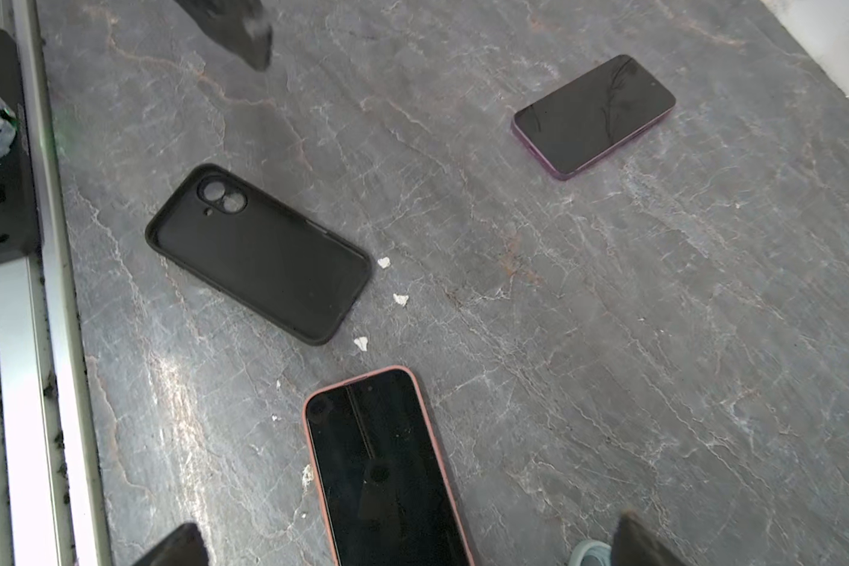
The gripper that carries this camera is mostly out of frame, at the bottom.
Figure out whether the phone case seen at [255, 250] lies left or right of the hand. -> Left
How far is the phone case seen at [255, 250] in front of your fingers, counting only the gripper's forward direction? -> 21.9cm
